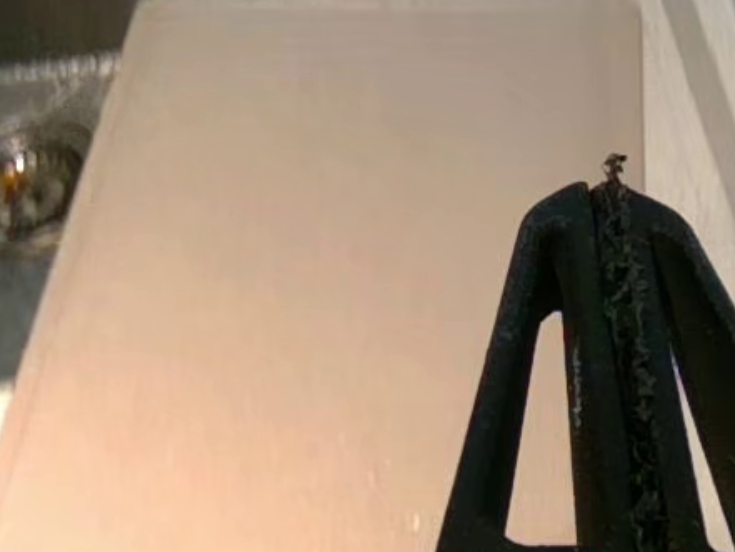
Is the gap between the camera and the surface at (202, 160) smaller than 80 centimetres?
yes
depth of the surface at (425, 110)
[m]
0.490 metres
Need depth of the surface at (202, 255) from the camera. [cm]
46.7 centimetres
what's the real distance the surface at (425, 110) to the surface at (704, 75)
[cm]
12.6 centimetres
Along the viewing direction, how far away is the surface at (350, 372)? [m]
0.428 metres
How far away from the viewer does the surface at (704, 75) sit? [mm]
456 millimetres
